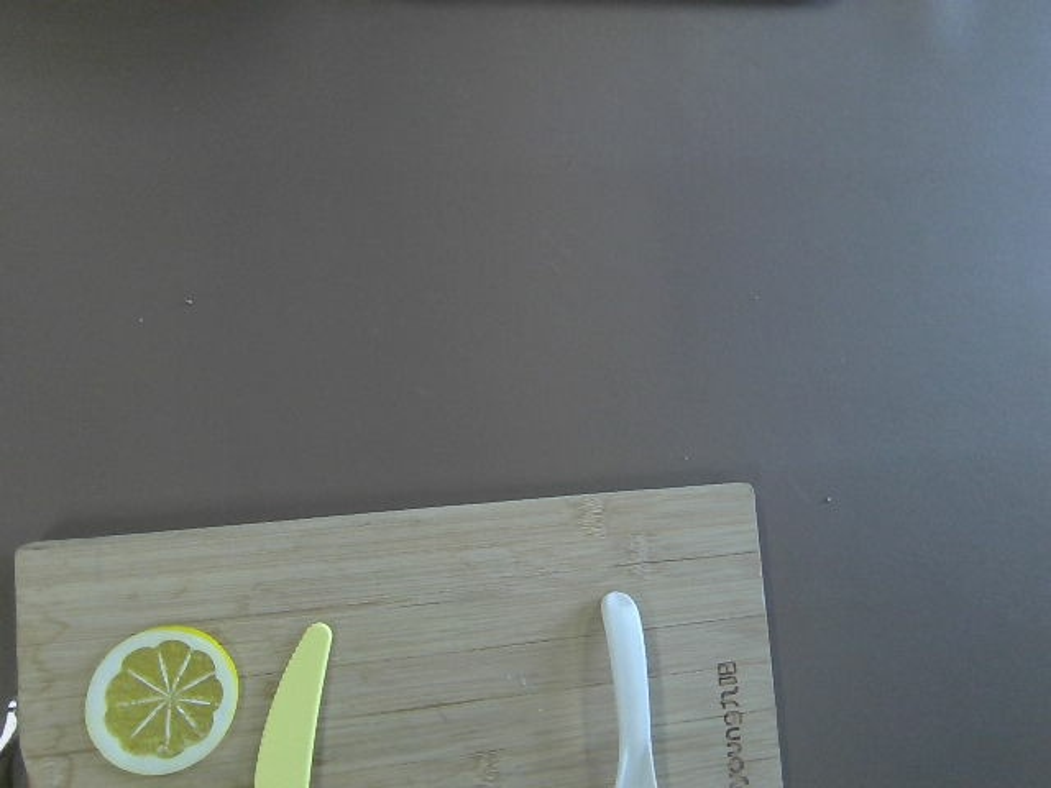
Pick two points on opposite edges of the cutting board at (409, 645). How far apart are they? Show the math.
Actual size ≈ 32.5 cm
Edges: (18, 657), (767, 635)
Size in pixels = sqrt((767 - 18)^2 + (657 - 635)^2) = 749 px
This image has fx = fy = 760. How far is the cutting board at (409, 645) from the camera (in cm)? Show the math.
Depth = focal length * actual size / size in pixels = 760 * 32.5 / 749 = 33.0 cm
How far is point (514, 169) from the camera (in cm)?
38.5
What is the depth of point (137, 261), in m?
0.34
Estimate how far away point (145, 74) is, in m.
0.35
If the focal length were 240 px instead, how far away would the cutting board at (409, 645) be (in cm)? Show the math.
Depth = focal length * actual size / size in pixels = 240 * 32.5 / 749 = 10.4 cm
